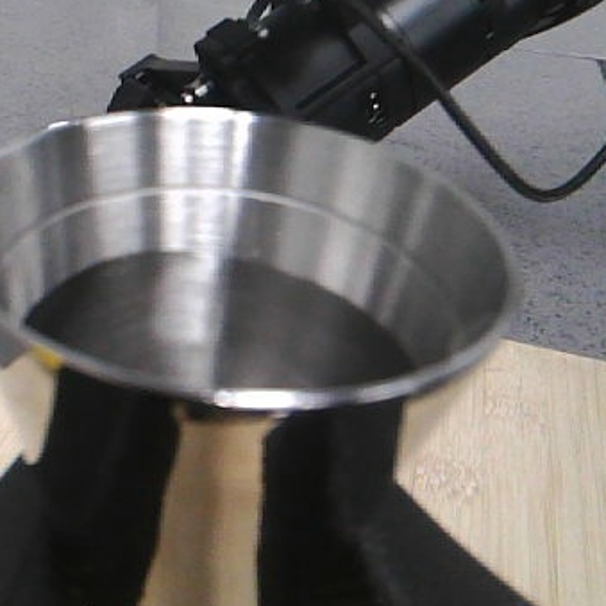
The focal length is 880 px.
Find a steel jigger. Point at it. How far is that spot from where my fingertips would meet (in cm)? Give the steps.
Where the fingertips would meet: at (192, 459), depth ~ 11.6 cm
Steel jigger: at (213, 297), depth ~ 9.6 cm
Ahead = object depth - fingertip depth = 9.6 - 11.6 = -2.0 cm
Right of the fingertips ~ 0.2 cm
Down from the fingertips ~ -2.3 cm
Total distance = sqrt(ahead**2 + right**2 + down**2) = sqrt((-2.0)**2 + 0.2**2 + (-2.3)**2) = 3.1 cm
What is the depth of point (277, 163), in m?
0.09
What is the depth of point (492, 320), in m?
0.07
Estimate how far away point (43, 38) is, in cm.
68.8
